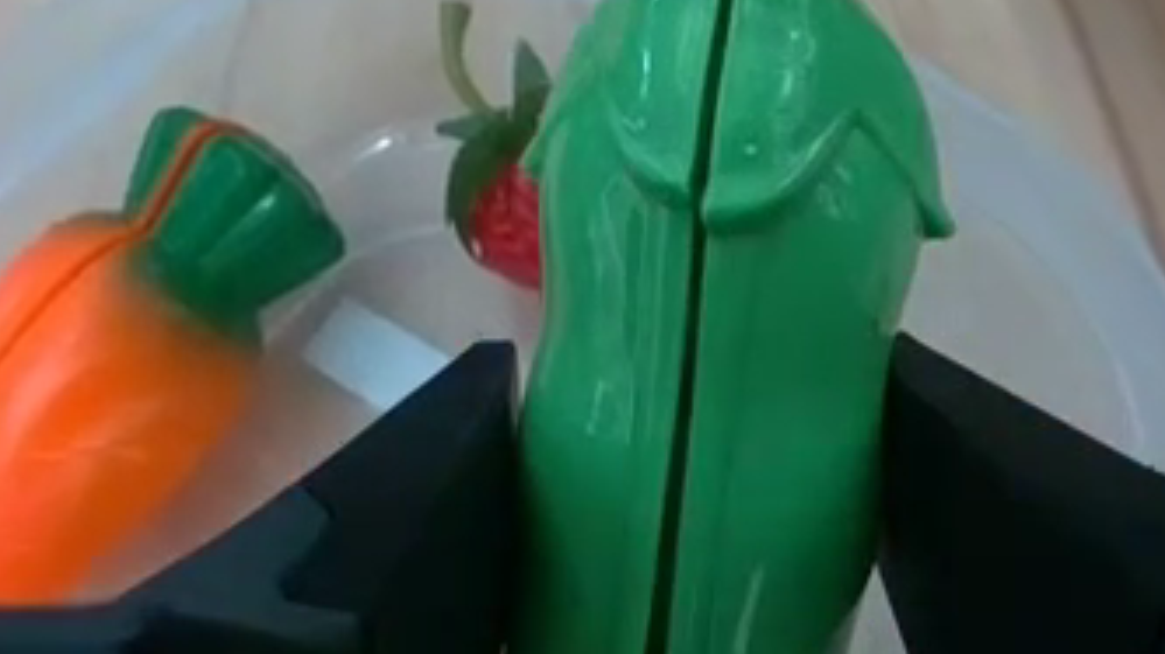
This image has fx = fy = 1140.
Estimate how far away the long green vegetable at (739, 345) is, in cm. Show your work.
Physical span ≈ 2.8 cm
Edges: (541, 331), (890, 356)
Apparent span = √((890 - 541)² + (356 - 331)²) = 350 px
Depth = focal length × physical span / apparent span = 1140 × 2.8 / 350 = 9.1 cm
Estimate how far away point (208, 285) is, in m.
0.158
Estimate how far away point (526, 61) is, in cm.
19.0
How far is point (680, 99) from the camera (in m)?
0.086
